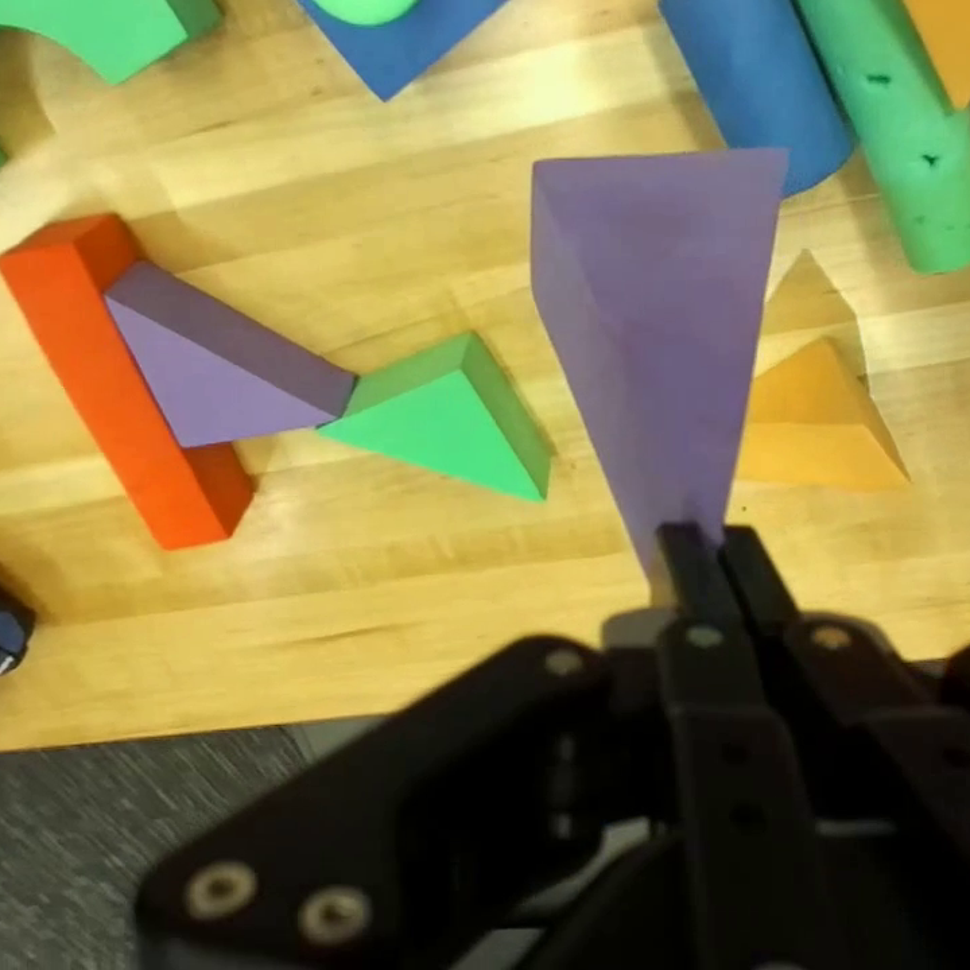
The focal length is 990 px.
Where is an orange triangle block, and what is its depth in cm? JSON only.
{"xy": [825, 418], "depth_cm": 36.6}
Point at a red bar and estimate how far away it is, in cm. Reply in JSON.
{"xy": [117, 377], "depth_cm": 40.9}
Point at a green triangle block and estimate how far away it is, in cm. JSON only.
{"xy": [441, 421], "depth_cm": 40.7}
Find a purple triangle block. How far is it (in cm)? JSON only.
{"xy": [225, 363], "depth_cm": 40.0}
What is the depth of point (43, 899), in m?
2.567
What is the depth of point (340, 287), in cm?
41.7
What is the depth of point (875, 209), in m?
0.379
